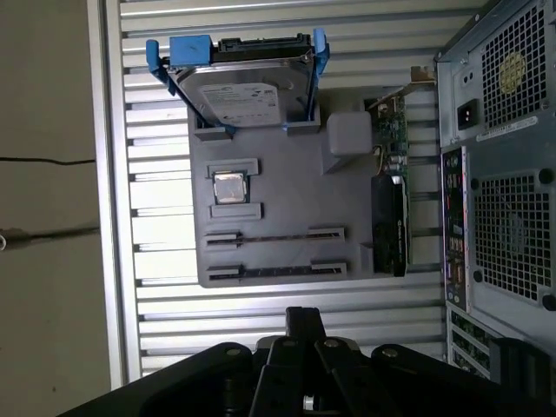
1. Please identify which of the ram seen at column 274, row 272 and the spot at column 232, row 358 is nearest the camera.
The spot at column 232, row 358.
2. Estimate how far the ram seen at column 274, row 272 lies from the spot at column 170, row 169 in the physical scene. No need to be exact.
16 cm.
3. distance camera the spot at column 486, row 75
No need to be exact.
30 cm.
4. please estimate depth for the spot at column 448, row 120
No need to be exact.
36 cm.
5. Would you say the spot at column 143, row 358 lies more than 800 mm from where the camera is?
No.
